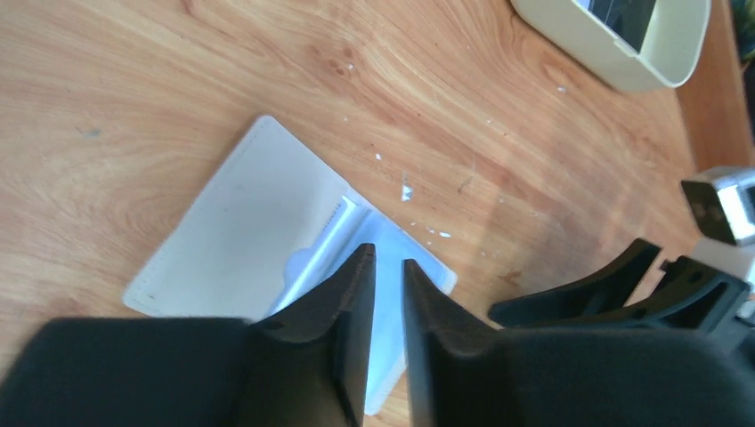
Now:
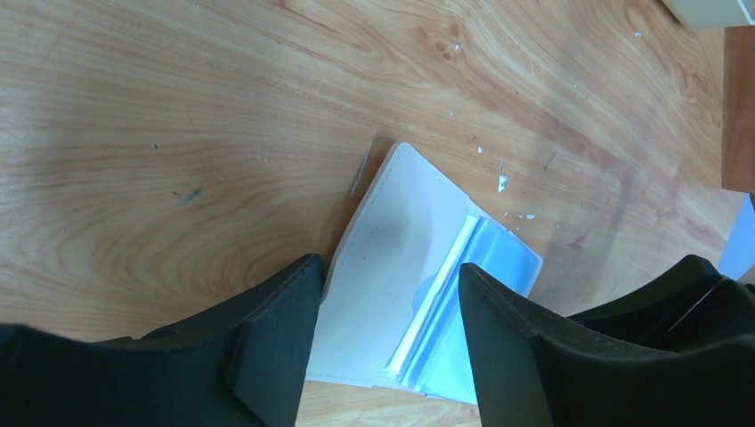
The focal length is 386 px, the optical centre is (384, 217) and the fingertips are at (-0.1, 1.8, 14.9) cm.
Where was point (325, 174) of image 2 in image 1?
[214, 143]
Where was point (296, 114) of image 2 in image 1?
[193, 92]
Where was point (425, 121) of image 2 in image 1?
[316, 120]
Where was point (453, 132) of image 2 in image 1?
[348, 135]
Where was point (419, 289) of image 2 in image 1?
[291, 260]
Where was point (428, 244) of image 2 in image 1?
[302, 217]
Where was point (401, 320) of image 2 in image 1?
[269, 288]
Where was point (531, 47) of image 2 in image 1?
[433, 80]
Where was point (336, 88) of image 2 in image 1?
[230, 79]
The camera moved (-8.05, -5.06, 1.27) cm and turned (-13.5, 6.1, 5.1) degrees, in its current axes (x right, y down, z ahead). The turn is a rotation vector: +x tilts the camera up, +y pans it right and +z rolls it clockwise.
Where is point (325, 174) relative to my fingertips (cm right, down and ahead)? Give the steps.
Match in image 1: (214, 143)
Lens distortion: small
Without the rotation = (214, 143) rotated by (13.5, -6.1, -5.1) degrees = (136, 55)
Parallax in x = 136 - 325 = -189 px
Pixels from centre = 136 - 384 = -248 px
Depth = (focal length · move right - pixels from centre · move ahead) / parallax = (386 · (-8.05) - (-248) · 1.27) / (-189) = (-3107.3 - (-314.96)) / (-189) = -2792.34 / (-189) = 14.8 cm
Right of the camera = (x - centre x) · depth / focal length = (325 - 384) · 14.8 / 386 = -2.3 cm
Down from the camera = (y - centre y) · depth / focal length = (174 - 217) · 14.8 / 386 = -1.6 cm
From the fingertips = (right, down, depth) - fingertips = (-2.3, -1.6, 14.8) - (-0.1, 1.8, 14.9) = (-2.2, -3.4, -0.1) cm
If I closed now, would that point be between the fingertips? no
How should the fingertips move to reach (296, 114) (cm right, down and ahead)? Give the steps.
Match in image 1: (193, 92)
Lens distortion: small
Without the rotation = (193, 92) rotated by (13.5, -6.1, -5.1) degrees = (96, -8)
Parallax in x = 96 - 296 = -200 px
Pixels from centre = 96 - 384 = -288 px
Depth = (focal length · move right - pixels from centre · move ahead) / parallax = (386 · (-8.05) - (-288) · 1.27) / (-200) = (-3107.3 - (-365.76)) / (-200) = -2741.54 / (-200) = 13.7 cm
Right of the camera = (x - centre x) · depth / focal length = (296 - 384) · 13.7 / 386 = -3.1 cm
Down from the camera = (y - centre y) · depth / focal length = (114 - 217) · 13.7 / 386 = -3.7 cm
From the fingertips = (right, down, depth) - fingertips = (-3.1, -3.7, 13.7) - (-0.1, 1.8, 14.9) = (-3.0, -5.5, -1.2) cm
If I closed now, would that point be between the fingertips? no
